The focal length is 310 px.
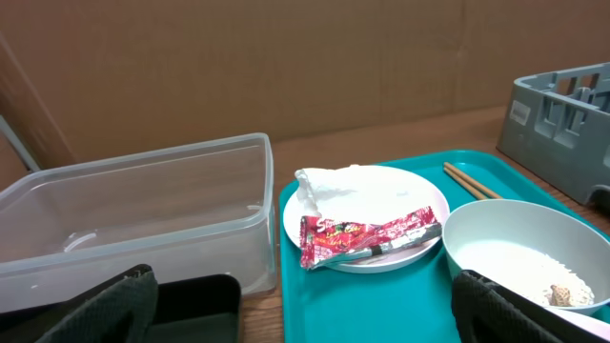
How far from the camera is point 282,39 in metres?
0.529

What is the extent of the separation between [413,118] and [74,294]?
0.584 m

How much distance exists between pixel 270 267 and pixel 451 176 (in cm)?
27.7

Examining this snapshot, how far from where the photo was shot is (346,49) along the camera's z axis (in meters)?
0.542

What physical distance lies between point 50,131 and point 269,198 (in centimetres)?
56.8

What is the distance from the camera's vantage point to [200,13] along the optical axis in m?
0.501

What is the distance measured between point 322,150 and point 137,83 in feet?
1.155

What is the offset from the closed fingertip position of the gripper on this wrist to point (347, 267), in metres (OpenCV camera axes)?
(0.040, 0.055, 0.194)

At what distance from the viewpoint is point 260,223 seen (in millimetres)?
246

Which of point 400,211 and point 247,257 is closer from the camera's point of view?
point 247,257

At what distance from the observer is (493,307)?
0.248ft

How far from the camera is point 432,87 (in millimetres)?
588

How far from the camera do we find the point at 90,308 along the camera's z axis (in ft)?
0.219

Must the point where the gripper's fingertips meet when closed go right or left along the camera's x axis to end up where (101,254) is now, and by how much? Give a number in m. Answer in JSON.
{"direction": "left", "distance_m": 0.155}

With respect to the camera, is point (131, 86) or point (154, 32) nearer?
point (154, 32)

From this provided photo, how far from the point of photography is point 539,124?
38.8 cm

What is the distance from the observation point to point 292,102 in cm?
58.6

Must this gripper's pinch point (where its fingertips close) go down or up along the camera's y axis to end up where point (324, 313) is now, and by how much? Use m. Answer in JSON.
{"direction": "down", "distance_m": 0.090}

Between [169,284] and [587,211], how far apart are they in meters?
0.431

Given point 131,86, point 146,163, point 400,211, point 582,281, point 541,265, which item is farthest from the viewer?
point 131,86

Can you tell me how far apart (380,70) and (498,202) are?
352 millimetres

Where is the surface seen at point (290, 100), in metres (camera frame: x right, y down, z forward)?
(-0.030, -0.136, 0.584)

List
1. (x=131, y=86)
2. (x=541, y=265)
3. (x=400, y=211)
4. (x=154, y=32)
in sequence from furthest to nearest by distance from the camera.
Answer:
(x=131, y=86) → (x=154, y=32) → (x=400, y=211) → (x=541, y=265)

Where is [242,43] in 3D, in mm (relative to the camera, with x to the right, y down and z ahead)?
(-108, -221, 528)

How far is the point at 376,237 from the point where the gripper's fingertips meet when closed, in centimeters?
21.3

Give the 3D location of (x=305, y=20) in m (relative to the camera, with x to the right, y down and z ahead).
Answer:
(-0.001, -0.254, 0.515)

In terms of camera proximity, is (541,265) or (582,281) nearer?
(582,281)
